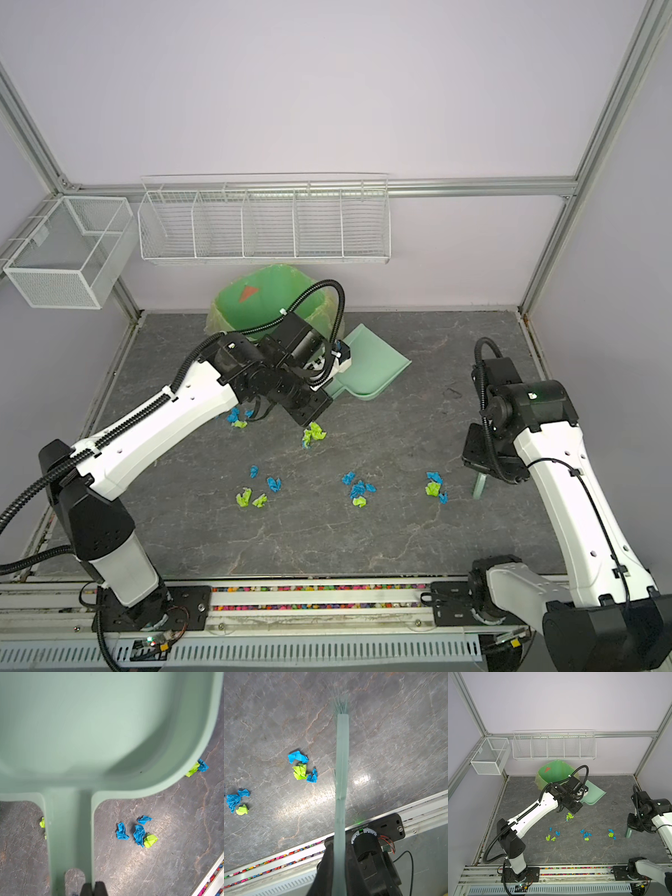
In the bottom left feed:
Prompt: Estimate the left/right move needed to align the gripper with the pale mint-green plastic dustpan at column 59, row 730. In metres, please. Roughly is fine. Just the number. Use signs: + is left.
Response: +0.02

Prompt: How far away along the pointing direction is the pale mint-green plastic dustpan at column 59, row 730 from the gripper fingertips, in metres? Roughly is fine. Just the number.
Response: 0.05

